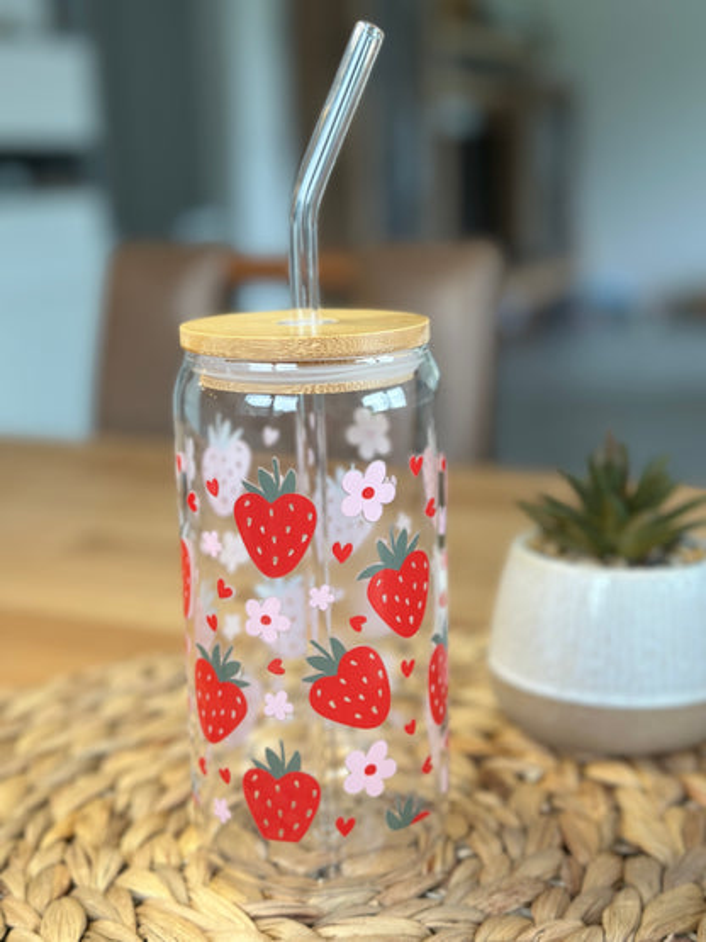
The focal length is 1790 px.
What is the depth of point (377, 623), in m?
0.48
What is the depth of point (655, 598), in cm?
52.7
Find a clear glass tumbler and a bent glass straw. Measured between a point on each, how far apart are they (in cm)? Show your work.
Clear glass tumbler: pixel (313, 591), depth: about 48.2 cm
Bent glass straw: pixel (323, 165), depth: about 47.4 cm
Gap across the image: about 11.4 cm
Depth gap = 48.2 - 47.4 = 0.8 cm
Straight-line distance = sqrt(gap across the image^2 + depth gap^2) = sqrt(11.4^2 + 0.8^2) = 11.4 cm
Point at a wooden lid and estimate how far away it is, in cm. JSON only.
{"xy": [304, 335], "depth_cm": 45.0}
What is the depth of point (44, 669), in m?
0.63
